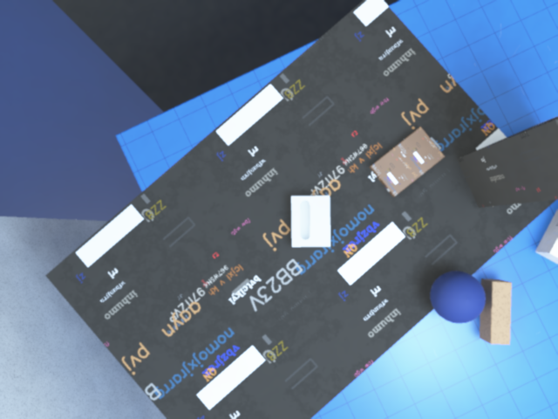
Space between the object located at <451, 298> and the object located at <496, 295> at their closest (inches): 0.5 in
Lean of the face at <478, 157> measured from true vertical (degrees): 0 deg
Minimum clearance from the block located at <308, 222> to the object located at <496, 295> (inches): 9.2 in
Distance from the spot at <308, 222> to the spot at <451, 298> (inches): 8.8 in
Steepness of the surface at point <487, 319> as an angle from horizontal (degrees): 88 deg
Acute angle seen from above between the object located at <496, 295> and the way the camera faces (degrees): 7 deg
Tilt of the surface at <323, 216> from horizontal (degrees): 0 deg
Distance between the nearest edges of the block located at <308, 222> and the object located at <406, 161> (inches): 3.0 in
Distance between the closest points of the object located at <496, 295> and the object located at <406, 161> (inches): 7.0 in
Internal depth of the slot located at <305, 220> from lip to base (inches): 0.3 in
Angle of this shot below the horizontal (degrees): 88 deg
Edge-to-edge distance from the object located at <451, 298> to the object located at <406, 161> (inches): 5.2 in
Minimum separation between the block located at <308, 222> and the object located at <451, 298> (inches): 6.2 in
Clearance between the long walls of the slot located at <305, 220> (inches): 0.6 in
